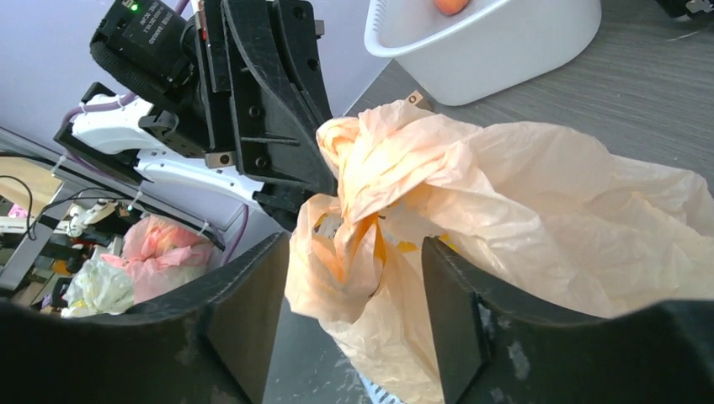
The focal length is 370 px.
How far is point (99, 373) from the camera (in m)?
0.049
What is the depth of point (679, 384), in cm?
3.5
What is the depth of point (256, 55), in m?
0.191
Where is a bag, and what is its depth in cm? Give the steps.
Pixel: (167, 252)
Edges: (130, 277), (192, 232)
Size in pixels = √((192 - 130)² + (277 - 232)²) = 77 px
Real size ≈ 15.3 cm
Distance = focal length × real size / size in pixels = 370 × 15.3 / 77 = 73.5 cm
